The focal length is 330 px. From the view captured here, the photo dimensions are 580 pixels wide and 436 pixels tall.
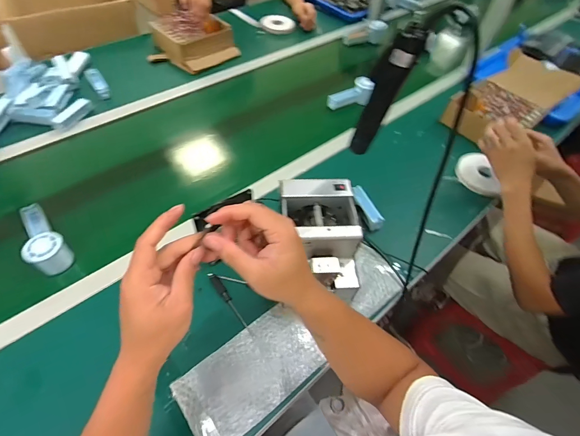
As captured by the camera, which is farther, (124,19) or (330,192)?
(124,19)

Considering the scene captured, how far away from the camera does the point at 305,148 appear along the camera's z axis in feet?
3.608

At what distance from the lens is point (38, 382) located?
1.579 feet

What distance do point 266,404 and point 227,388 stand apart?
64mm

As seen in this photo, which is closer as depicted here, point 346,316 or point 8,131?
point 346,316

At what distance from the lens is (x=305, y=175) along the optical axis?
1144 mm

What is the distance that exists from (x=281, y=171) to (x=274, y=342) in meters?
0.440

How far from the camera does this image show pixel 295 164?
81.3 cm

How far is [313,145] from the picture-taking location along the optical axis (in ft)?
3.514

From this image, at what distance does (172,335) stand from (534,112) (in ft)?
3.398

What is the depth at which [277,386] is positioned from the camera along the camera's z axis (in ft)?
1.658

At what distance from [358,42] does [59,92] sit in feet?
3.132

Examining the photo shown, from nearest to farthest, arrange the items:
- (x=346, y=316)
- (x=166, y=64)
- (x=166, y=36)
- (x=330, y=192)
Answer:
(x=346, y=316) → (x=330, y=192) → (x=166, y=36) → (x=166, y=64)

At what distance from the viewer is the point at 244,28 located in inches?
46.76

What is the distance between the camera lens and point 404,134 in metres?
0.909

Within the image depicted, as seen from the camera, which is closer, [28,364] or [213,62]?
[28,364]

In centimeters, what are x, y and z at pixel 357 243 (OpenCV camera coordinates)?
(10.8, 4.0, 52.8)

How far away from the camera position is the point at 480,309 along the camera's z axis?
2.877 feet

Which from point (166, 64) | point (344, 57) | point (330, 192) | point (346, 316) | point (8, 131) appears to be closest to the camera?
point (346, 316)

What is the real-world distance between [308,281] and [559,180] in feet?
2.578

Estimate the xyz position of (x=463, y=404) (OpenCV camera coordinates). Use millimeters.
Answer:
(176, 189, 332)

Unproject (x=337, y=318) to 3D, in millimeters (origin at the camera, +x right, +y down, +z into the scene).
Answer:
(56, 118, 384)

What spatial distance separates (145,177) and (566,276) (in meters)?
1.006
